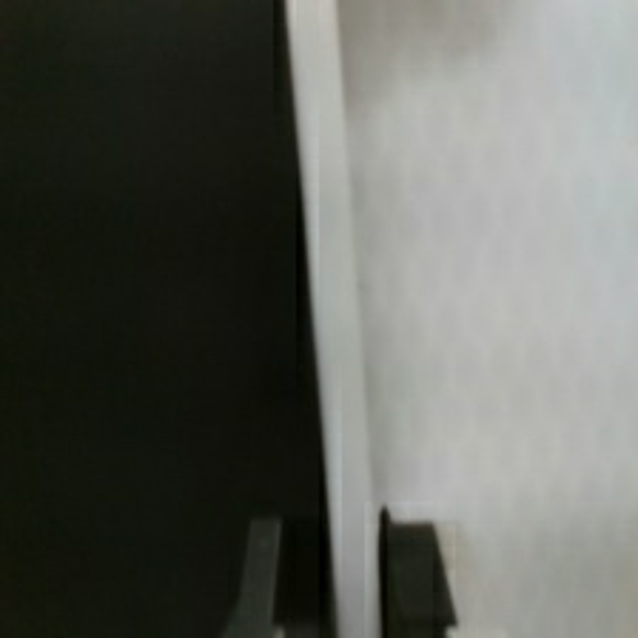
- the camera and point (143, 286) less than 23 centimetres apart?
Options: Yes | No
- Yes
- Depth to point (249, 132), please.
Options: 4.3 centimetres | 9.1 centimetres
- 9.1 centimetres
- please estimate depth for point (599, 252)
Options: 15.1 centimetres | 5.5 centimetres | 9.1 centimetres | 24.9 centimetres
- 9.1 centimetres
